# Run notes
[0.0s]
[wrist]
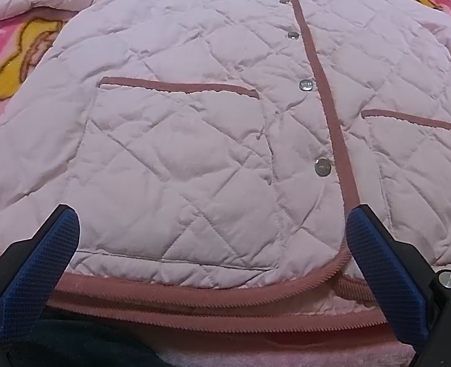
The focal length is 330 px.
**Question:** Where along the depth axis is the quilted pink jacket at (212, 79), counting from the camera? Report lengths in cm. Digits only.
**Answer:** 29.8

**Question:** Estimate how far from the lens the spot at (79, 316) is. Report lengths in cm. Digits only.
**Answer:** 19.1

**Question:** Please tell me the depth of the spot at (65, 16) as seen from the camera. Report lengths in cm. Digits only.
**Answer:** 38.2

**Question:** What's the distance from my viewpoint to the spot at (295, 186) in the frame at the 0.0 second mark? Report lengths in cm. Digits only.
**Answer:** 24.4

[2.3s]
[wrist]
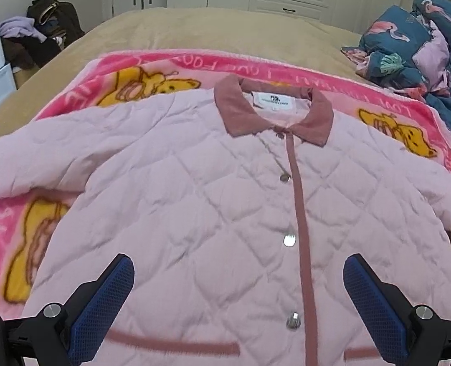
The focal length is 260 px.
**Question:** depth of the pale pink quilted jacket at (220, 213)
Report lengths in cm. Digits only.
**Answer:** 30.7

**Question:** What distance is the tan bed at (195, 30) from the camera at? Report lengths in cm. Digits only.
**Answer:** 93.7

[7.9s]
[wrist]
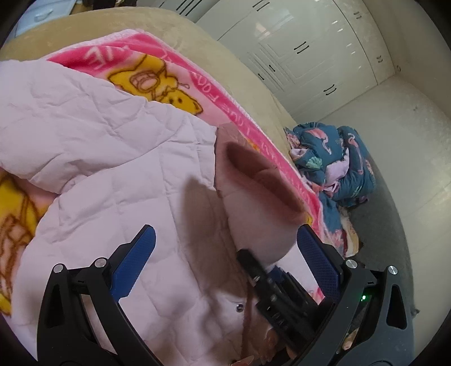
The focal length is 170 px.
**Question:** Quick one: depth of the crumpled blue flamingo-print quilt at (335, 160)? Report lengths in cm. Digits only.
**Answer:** 90.7

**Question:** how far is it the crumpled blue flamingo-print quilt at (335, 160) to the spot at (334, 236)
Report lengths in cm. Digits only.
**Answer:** 46.0

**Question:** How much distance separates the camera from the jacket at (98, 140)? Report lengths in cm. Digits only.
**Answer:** 15.7

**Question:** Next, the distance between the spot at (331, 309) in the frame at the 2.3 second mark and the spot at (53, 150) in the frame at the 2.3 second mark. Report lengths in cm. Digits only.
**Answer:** 43.0

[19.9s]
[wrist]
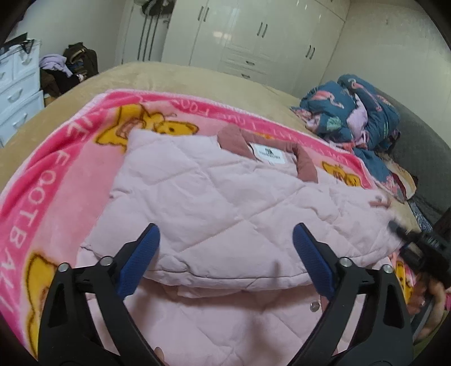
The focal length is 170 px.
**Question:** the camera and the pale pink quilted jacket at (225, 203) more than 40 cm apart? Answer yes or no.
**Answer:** no

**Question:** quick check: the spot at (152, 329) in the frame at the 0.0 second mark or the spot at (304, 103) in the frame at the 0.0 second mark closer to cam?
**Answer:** spot at (152, 329) in the frame at the 0.0 second mark

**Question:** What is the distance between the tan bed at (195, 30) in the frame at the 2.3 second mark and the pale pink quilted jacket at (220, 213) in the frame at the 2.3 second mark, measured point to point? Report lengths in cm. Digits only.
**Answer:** 93.1

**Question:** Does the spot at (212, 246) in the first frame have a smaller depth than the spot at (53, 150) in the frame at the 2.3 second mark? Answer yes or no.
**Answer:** yes

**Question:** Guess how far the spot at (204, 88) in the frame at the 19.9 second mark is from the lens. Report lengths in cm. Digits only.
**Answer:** 76.1

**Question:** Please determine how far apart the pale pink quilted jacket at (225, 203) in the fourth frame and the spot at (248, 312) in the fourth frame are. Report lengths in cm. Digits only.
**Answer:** 12.0

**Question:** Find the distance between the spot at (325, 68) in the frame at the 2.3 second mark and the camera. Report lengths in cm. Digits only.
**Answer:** 77.3

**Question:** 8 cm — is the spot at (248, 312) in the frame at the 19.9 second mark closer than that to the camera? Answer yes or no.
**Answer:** no

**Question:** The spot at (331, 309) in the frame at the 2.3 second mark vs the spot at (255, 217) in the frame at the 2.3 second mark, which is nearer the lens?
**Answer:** spot at (331, 309) in the frame at the 2.3 second mark

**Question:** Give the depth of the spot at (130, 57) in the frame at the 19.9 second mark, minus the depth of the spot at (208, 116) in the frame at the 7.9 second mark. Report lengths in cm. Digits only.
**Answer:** 171.0

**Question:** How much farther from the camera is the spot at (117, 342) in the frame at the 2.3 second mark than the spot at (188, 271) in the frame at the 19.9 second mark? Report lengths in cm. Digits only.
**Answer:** 6.1

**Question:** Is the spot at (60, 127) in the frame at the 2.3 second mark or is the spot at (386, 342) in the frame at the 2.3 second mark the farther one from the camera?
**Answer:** spot at (60, 127) in the frame at the 2.3 second mark

